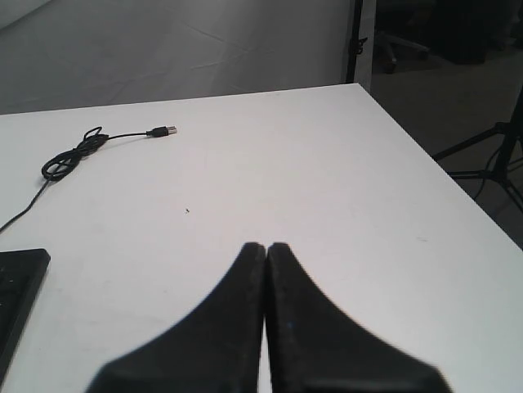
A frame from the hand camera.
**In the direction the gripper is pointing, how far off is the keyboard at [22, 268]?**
7.5 in

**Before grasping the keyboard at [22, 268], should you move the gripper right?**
no

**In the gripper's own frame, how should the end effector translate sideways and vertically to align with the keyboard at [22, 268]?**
left: 7.7 in, down: 4.4 in

